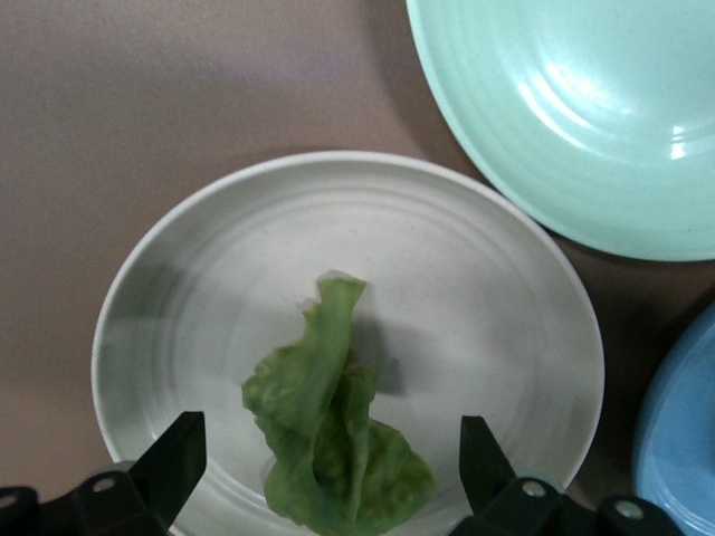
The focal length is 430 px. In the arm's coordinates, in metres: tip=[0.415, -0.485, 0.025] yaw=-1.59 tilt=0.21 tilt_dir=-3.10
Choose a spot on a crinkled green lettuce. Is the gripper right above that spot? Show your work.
Crinkled green lettuce: at (346, 477)
Spot straight below the gripper: (333, 436)
Error right in the image ≈ 0.004 m
Error up in the image ≈ -0.015 m
Image right, in the arm's axes = (cos(yaw), sin(yaw)) = (cos(-1.59), sin(-1.59)) = (-0.019, -1.000)
Image up, in the arm's axes = (-sin(yaw), cos(yaw)) = (1.000, -0.019)
Move = error right · image right + error up · image up = 0.004 · (-0.019, -1.000) + (-0.015) · (1.000, -0.019) = (-0.015, -0.004) m
Target = tip + move = (0.415, -0.485) + (-0.015, -0.004) = (0.400, -0.489) m
Distance to move = √((-0.015)² + (-0.004)²) = 0.016 m
Lined up (within 0.02 m)? 0.016 < 0.02, so yes
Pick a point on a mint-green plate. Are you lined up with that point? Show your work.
Mint-green plate: at (577, 101)
Spot straight below the gripper: (333, 436)
Error right in the image ≈ 0.088 m
Error up in the image ≈ 0.119 m
Image right, in the arm's axes = (cos(yaw), sin(yaw)) = (cos(-1.59), sin(-1.59)) = (-0.019, -1.000)
Image up, in the arm's axes = (-sin(yaw), cos(yaw)) = (1.000, -0.019)
Move = error right · image right + error up · image up = 0.088 · (-0.019, -1.000) + 0.119 · (1.000, -0.019) = (0.117, -0.090) m
Target = tip + move = (0.415, -0.485) + (0.117, -0.090) = (0.532, -0.575) m
Distance to move = √(0.117² + (-0.090)²) = 0.148 m
Lined up (within 0.02 m)? 0.148 ≥ 0.02, so no
